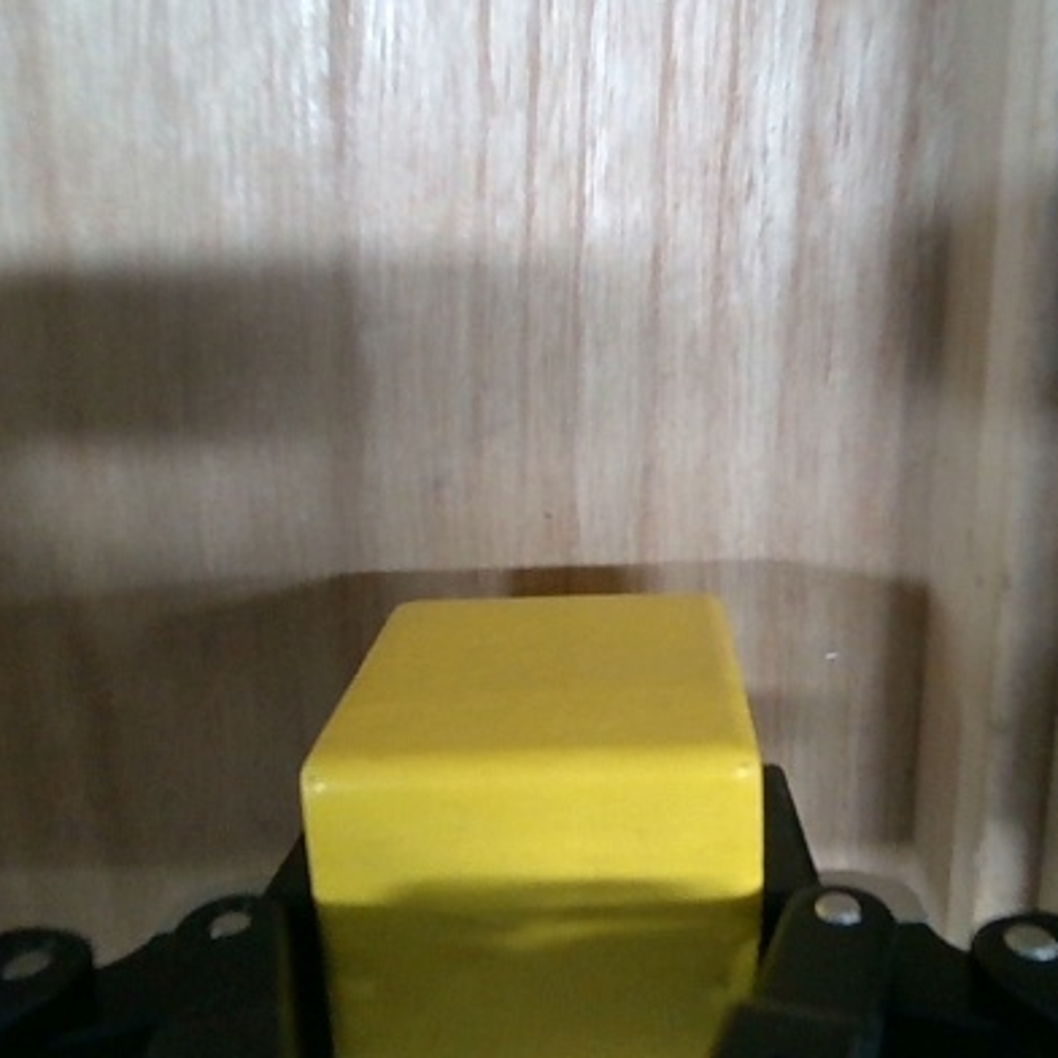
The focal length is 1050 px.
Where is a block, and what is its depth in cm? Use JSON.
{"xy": [530, 784], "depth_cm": 11.1}
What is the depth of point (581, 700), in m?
0.125
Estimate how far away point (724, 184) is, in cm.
16.3
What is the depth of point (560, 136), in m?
0.162
